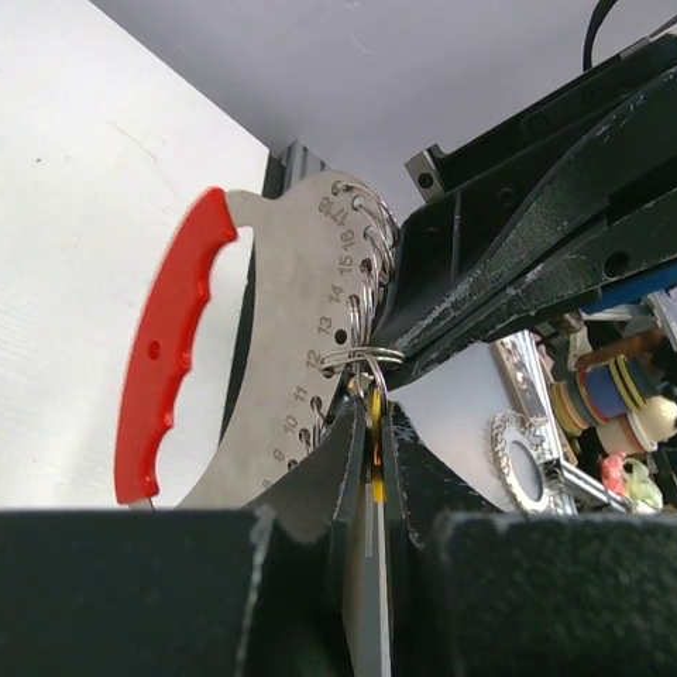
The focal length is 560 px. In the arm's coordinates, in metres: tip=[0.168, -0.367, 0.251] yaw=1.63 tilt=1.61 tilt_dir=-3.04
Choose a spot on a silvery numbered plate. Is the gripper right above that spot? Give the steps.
Silvery numbered plate: pixel (296, 340)
Spot straight below the gripper: (17, 601)
Offset right in the image ≈ -0.020 m (measured parallel to the ground, though from here the point appears right of the landing spot)
Offset up in the image ≈ 0.019 m
Image right, in the arm's axes = (cos(yaw), sin(yaw)) = (cos(1.63), sin(1.63)) = (-0.059, 0.998)
Image up, in the arm's axes = (-sin(yaw), cos(yaw)) = (-0.998, -0.059)
Move = offset right × image right + offset up × image up = -0.020 × (-0.059, 0.998) + 0.019 × (-0.998, -0.059) = (-0.018, -0.021) m
New position = tip + move = (0.168, -0.367) + (-0.018, -0.021) = (0.150, -0.388) m
Distance to move = √((-0.018)² + (-0.021)²) = 0.028 m
Lined up (within 0.02 m)? 0.028 ≥ 0.02, so no
